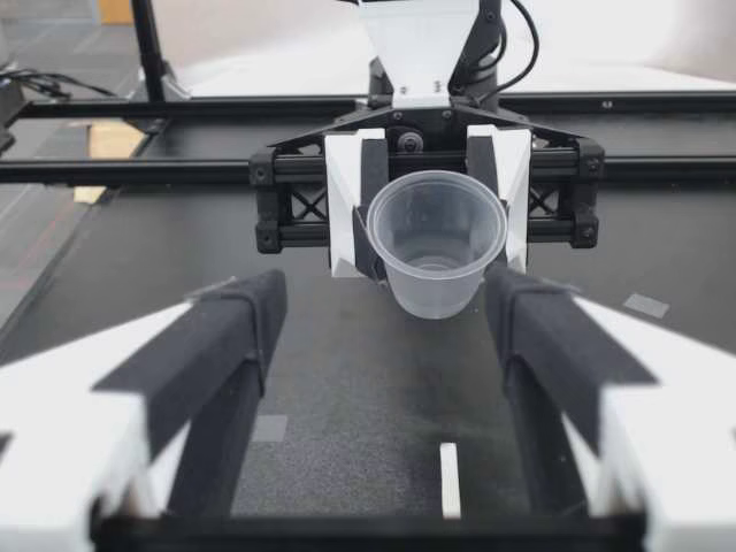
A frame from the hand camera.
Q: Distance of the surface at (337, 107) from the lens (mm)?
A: 878 mm
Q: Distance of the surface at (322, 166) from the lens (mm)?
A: 312 mm
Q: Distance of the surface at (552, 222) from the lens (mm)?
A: 335 mm
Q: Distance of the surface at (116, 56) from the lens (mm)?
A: 3634 mm
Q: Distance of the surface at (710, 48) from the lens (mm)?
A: 902 mm
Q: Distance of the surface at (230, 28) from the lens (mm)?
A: 903 mm
